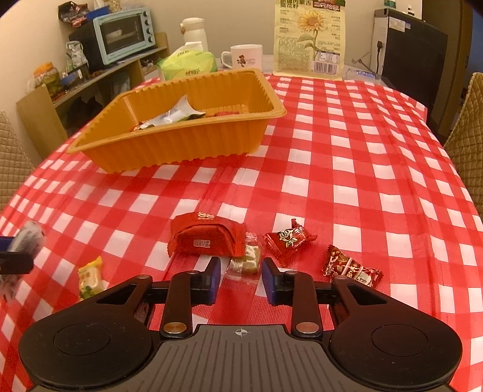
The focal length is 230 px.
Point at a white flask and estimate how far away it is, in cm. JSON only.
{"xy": [194, 33], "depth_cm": 48.6}
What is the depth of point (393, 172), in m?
0.239
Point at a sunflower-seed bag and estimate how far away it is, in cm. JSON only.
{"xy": [309, 39], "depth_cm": 44.8}
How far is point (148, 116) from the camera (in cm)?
38.1
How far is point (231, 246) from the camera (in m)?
0.172
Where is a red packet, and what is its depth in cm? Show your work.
Location: (207, 238)
Endpoints: (169, 233), (245, 235)
Size in pixels = √((245 - 169)² + (235 - 233)²) = 76 px
Real size ≈ 6.2 cm
Distance from the camera = focal length · real size / size in pixels = 230 · 6.2 / 76 = 18.8 cm
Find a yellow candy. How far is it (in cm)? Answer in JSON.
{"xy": [89, 276], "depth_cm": 16.5}
